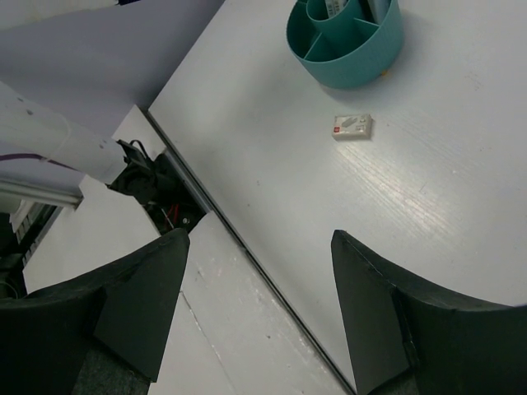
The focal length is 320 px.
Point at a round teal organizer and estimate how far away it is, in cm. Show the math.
Position in the image: (335, 44)
Opposite edges: (289, 44), (402, 44)
Size in the image = 402 − 289 = 113 px
Physical size ≈ 15.7 cm
Distance = focal length × physical size / size in the image = 320 × 15.7 / 113 = 44.5 cm
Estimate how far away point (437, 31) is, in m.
0.44
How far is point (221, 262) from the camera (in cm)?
54.9
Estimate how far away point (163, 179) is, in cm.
59.6
